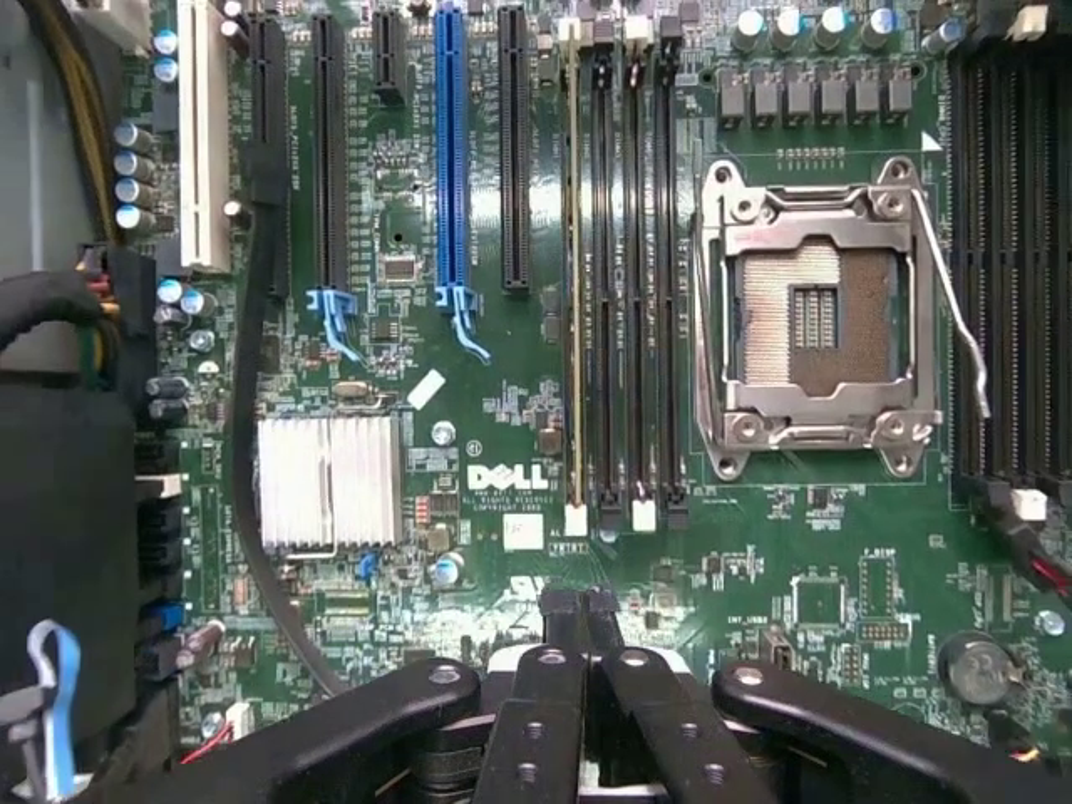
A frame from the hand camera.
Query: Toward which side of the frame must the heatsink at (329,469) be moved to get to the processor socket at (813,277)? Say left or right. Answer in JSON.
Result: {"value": "right"}
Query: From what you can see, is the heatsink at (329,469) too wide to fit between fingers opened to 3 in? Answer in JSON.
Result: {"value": false}
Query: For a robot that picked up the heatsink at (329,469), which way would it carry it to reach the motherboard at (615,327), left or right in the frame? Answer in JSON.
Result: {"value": "right"}
